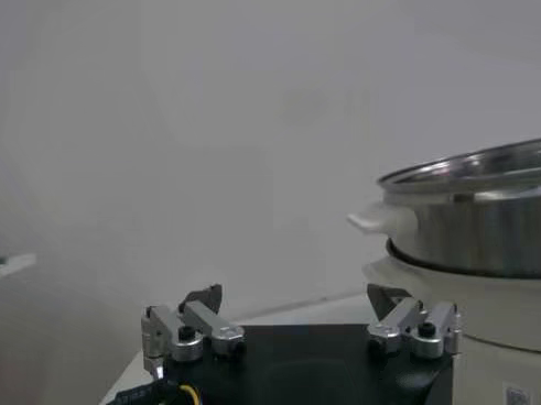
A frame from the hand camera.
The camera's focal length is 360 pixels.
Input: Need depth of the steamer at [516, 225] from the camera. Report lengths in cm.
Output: Around 23.4 centimeters.
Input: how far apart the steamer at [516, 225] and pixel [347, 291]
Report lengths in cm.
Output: Around 45.3 centimeters, point to point.
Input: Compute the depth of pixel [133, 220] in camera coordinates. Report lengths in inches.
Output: 25.7 inches or so.
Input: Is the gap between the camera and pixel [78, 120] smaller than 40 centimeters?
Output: No.
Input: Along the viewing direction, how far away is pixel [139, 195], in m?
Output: Around 0.648 meters.
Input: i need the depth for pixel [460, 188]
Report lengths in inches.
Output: 10.1 inches.
